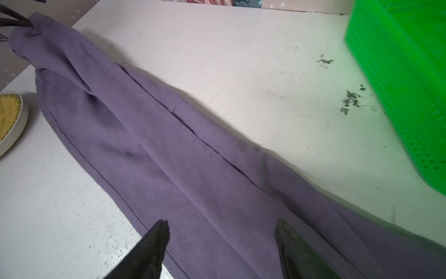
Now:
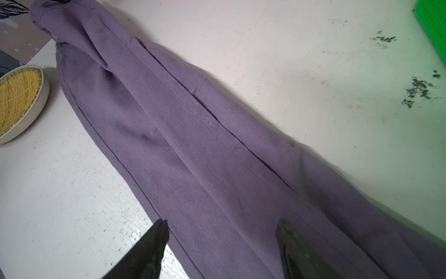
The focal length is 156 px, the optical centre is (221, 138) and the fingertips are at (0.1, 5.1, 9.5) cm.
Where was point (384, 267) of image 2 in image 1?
[330, 241]
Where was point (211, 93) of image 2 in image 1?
[189, 111]
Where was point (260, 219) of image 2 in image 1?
[233, 216]
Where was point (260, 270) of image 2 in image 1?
[236, 261]
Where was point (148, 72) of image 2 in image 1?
[130, 95]
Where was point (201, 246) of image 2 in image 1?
[184, 247]
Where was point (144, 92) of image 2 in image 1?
[126, 113]
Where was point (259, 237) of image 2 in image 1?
[234, 231]
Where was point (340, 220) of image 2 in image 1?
[297, 208]
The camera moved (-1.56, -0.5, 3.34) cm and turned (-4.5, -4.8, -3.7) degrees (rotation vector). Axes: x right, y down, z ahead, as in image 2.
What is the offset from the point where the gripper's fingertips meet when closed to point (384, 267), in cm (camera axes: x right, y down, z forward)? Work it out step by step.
In image 1: (330, 241)
Lens distortion: small
Corrected for the turn = (330, 241) rotated by (4.5, 4.8, 3.7) degrees = (338, 237)
Shift in x = 338 - 384 = -46 px
Pixels from centre = 338 - 221 = 117 px
Depth = (focal length * move right - pixels from centre * move ahead) / shift = (156 * (-1.56) - 117 * 3.34) / (-46) = (-243.36 - 390.78) / (-46) = -634.14 / (-46) = 13.8 cm
Right of the camera ~ 14.4 cm
Down from the camera ~ 10.7 cm
From the fingertips = (right, down, depth) - fingertips = (14.4, 10.7, 13.8) - (0.1, 5.1, 9.5) = (14.3, 5.6, 4.3) cm
Would closing now pinch that exact spot? no
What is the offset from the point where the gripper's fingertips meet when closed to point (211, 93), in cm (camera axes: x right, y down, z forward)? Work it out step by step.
In image 1: (189, 111)
Lens distortion: small
Corrected for the turn = (189, 111) rotated by (4.5, 4.8, 3.7) degrees = (204, 97)
Shift in x = 204 - 211 = -7 px, too small to triangulate
Depth by eye ~ 22.6 cm
Right of the camera ~ -1.4 cm
Down from the camera ~ -6.0 cm
From the fingertips = (right, down, depth) - fingertips = (-1.4, -6.0, 22.6) - (0.1, 5.1, 9.5) = (-1.5, -11.1, 13.1) cm
Would closing now pinch that exact spot? no
